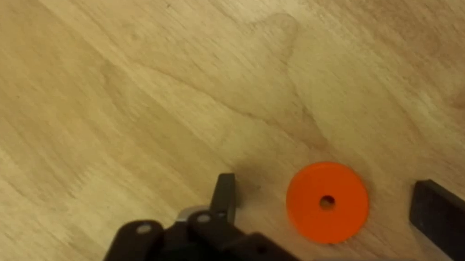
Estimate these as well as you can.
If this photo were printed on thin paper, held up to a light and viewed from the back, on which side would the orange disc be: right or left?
left

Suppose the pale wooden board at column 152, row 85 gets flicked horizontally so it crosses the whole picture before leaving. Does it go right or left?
right

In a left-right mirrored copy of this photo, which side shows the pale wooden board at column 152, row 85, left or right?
right

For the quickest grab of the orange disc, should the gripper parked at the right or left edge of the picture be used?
right

